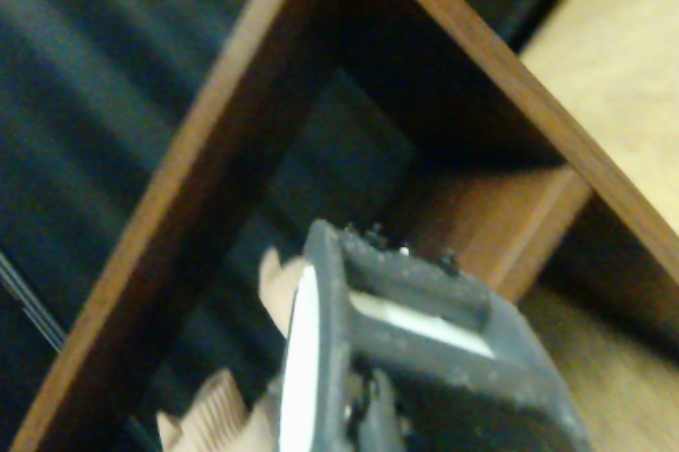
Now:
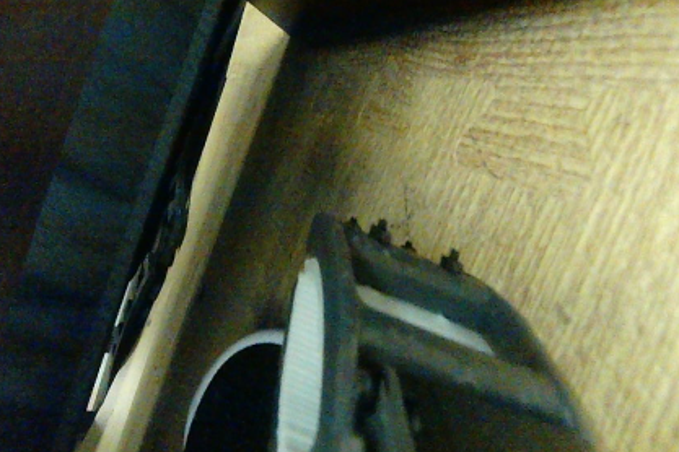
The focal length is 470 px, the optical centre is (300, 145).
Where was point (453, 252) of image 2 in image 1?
on the gripper
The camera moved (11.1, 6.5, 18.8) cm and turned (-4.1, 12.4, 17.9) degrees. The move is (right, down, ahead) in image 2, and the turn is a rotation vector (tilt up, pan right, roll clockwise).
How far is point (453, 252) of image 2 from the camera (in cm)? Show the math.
In image 1: it moves with the camera, so can't triangulate
Depth: about 8.7 cm
